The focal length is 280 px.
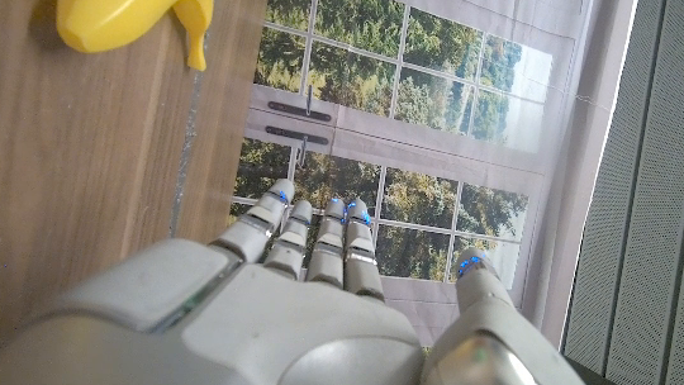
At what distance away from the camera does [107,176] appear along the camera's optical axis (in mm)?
214

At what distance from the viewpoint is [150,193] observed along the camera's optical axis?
275mm

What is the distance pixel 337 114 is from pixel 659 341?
143.3 cm

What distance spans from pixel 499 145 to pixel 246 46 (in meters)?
0.585

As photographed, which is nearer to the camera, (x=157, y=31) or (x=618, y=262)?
(x=157, y=31)

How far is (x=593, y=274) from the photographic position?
1.198 metres

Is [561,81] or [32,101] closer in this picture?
[32,101]

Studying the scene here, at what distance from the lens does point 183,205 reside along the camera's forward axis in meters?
0.352

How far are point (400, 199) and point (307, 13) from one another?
0.410m

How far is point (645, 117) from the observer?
1143 millimetres

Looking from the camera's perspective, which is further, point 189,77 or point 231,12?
point 231,12

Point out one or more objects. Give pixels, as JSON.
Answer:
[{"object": "windows", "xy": [403, 129]}]

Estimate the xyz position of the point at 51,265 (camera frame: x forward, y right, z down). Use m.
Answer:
(0.178, -0.165, 0.040)

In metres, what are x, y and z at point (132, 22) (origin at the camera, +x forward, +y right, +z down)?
(0.167, -0.107, -0.081)

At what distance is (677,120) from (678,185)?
0.250 metres

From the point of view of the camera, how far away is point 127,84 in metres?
0.222

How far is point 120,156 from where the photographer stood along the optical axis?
8.92 inches

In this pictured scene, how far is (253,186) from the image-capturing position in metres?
0.602
